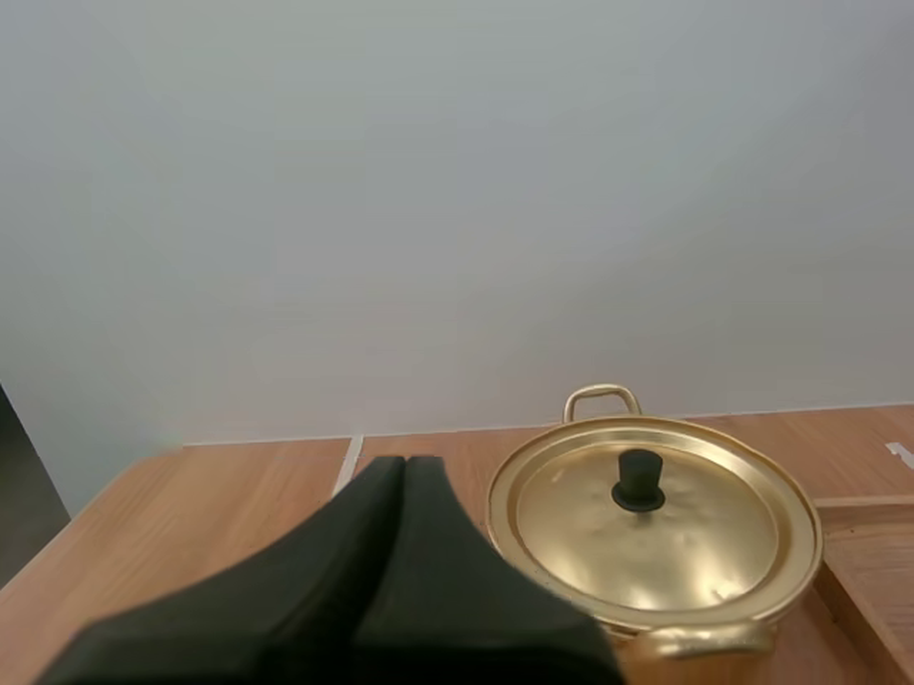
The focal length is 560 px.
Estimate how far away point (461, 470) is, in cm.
46.9
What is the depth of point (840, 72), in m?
0.39
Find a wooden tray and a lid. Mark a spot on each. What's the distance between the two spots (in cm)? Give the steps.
Wooden tray: at (864, 584), depth ~ 31.4 cm
Lid: at (654, 521), depth ~ 28.2 cm
Gap in the image plane ~ 14.0 cm
Depth gap = 31.4 - 28.2 = 3.2 cm
Total distance = sqrt(gap in the image plane**2 + depth gap**2) = sqrt(14.0**2 + 3.2**2) = 14.4 cm
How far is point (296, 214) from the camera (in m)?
0.45
